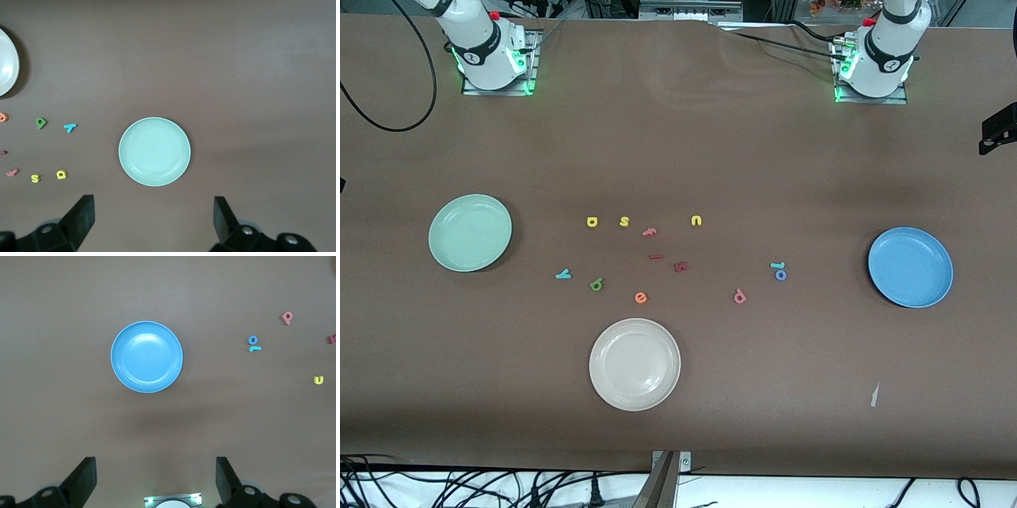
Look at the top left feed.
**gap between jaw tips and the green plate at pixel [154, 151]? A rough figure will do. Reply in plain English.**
It measures 42 centimeters.

